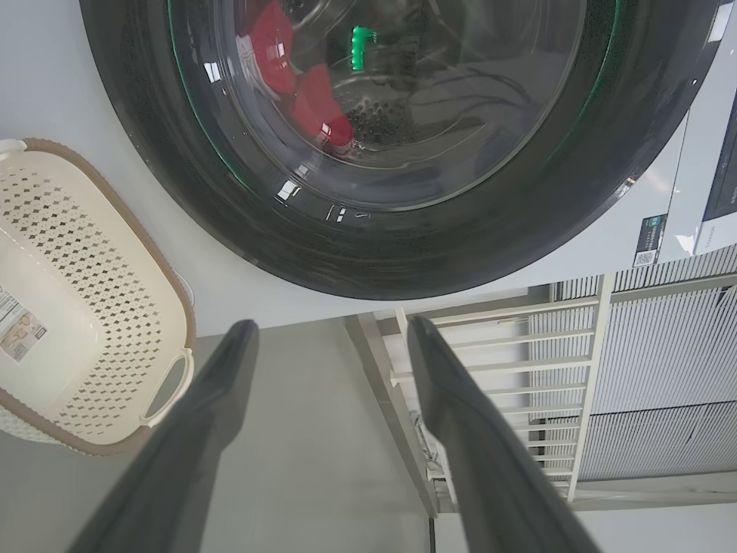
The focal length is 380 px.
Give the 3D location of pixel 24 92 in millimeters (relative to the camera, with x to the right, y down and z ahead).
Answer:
(-353, -190, 337)

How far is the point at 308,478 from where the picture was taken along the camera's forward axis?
999 mm

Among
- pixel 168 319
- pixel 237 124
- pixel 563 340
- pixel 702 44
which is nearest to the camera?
pixel 702 44

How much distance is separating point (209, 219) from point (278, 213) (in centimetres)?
7.1

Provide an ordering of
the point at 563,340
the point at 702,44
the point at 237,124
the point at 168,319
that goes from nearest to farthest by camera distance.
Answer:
1. the point at 702,44
2. the point at 237,124
3. the point at 168,319
4. the point at 563,340

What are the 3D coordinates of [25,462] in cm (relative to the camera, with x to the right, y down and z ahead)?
(-37.5, 20.7, 36.8)

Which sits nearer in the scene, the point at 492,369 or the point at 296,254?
the point at 296,254

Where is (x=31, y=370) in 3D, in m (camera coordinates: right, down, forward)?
(-0.385, 0.109, 0.387)

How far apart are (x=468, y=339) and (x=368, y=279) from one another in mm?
1566

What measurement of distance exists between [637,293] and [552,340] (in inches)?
15.52

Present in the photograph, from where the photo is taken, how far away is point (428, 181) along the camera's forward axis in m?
0.399

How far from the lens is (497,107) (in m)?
0.364

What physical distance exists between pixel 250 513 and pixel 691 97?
35.14 inches

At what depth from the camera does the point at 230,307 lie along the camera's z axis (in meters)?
0.519

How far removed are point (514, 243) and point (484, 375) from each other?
1.751 m

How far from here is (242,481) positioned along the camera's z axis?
0.729 meters

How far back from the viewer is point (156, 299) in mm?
468

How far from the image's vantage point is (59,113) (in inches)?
13.79

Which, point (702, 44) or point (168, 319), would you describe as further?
point (168, 319)

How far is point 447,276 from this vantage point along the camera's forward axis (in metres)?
0.403

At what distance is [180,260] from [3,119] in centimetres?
24.4

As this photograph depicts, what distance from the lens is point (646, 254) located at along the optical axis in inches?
17.09
